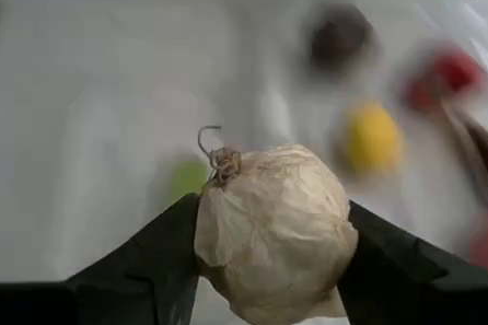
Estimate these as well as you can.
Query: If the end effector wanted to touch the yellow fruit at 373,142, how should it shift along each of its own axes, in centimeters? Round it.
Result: Right 12 cm, down 5 cm, forward 21 cm.
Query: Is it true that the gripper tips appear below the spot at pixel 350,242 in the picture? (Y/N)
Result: N.
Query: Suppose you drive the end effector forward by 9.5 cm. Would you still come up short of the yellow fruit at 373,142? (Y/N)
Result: Y.
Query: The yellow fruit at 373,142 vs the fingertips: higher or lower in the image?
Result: Higher.
